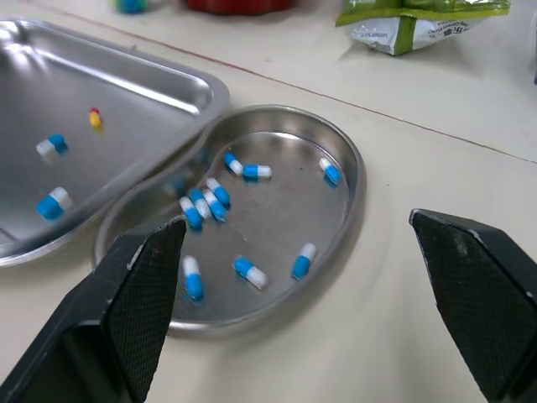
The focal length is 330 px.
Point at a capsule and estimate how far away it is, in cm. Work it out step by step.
Pixel: (245, 268)
Edges: (234, 260), (265, 283)
Span in the image = √((265 − 234)² + (283 − 260)²) = 39 px
True span ≈ 2.0 cm
Distance = focal length × true span ÷ span in the image = 330 × 2.0 ÷ 39 = 16.9 cm
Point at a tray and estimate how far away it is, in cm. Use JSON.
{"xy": [155, 104], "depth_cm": 28.5}
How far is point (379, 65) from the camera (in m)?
0.34
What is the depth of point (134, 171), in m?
0.19
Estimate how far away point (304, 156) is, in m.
0.24
